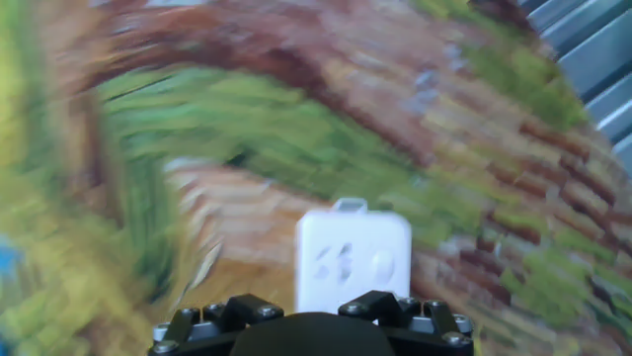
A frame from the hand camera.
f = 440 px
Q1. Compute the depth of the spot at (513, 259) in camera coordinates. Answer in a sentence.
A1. The z-distance from the camera to the spot at (513, 259) is 341mm.

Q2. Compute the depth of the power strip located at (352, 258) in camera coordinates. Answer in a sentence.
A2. The z-distance from the camera to the power strip located at (352, 258) is 295mm.

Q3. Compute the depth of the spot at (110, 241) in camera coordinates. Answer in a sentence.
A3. The z-distance from the camera to the spot at (110, 241) is 312mm.

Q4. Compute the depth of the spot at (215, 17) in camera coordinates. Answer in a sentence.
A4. The z-distance from the camera to the spot at (215, 17) is 318mm.

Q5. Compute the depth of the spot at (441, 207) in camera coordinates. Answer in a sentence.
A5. The z-distance from the camera to the spot at (441, 207) is 335mm.

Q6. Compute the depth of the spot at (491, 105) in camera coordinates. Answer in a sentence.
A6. The z-distance from the camera to the spot at (491, 105) is 338mm.

